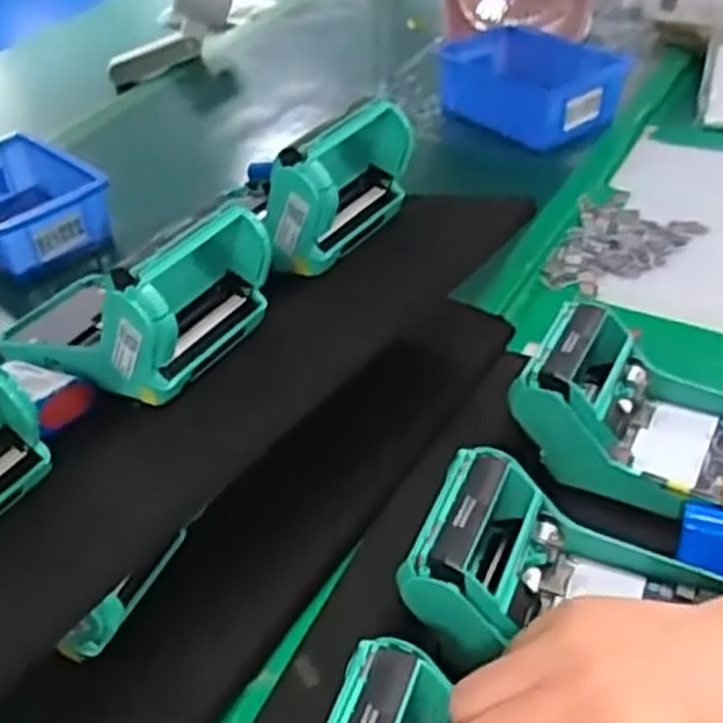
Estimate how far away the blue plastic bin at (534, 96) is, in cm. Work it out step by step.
Edges: (437, 55), (619, 104)
True size ~ 16.7 cm
Apparent size = sqrt((619 - 437)**2 + (104 - 55)**2) = 188 px
Focal length ~ 850 px
Distance from the camera = focal length * true size / apparent size = 850 * 16.7 / 188 = 75.5 cm
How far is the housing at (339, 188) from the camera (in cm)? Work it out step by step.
Edges: (265, 226), (414, 139)
True size ~ 8.6 cm
Apparent size = sqrt((414 - 265)**2 + (226 - 139)**2) = 173 px
Distance from the camera = focal length * true size / apparent size = 850 * 8.6 / 173 = 42.3 cm
